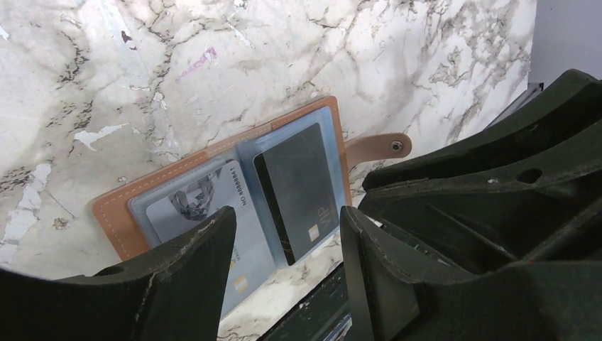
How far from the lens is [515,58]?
45.8 centimetres

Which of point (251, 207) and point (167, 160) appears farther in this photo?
point (251, 207)

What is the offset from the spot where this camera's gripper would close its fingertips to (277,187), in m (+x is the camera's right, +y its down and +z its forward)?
(-0.009, -0.010, 0.040)

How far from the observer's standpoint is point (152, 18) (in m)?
0.136

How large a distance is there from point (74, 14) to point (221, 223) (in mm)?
100

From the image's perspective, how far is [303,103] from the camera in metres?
0.206

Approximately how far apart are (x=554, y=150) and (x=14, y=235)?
0.740 feet

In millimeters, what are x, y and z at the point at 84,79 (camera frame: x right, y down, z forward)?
(-90, -39, 125)

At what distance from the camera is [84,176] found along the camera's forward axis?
0.434ft

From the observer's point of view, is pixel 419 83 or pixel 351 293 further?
pixel 419 83

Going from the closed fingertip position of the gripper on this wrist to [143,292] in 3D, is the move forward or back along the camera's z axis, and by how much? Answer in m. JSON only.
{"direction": "back", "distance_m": 0.088}

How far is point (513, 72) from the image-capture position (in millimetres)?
469

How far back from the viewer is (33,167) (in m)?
0.121

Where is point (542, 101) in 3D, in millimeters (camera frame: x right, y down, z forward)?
(123, -37, 156)

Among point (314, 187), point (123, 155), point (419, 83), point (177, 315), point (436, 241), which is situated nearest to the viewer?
point (177, 315)

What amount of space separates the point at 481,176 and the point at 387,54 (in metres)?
0.149

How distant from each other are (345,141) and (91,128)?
0.167 metres

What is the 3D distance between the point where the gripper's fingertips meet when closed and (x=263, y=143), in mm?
50

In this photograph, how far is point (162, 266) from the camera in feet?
0.251

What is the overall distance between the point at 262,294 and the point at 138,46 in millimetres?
171

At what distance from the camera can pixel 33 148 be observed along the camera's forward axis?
119mm

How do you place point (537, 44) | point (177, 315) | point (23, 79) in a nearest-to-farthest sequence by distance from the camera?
point (177, 315), point (23, 79), point (537, 44)

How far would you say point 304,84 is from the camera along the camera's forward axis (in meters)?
0.203

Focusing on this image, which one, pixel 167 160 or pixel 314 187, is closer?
pixel 167 160

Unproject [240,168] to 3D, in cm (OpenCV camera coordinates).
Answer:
(-3.6, -0.3, 17.4)

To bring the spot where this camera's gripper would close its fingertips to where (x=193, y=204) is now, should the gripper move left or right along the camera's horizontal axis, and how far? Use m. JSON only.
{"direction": "left", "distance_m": 0.050}

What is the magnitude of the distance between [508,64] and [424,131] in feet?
0.806
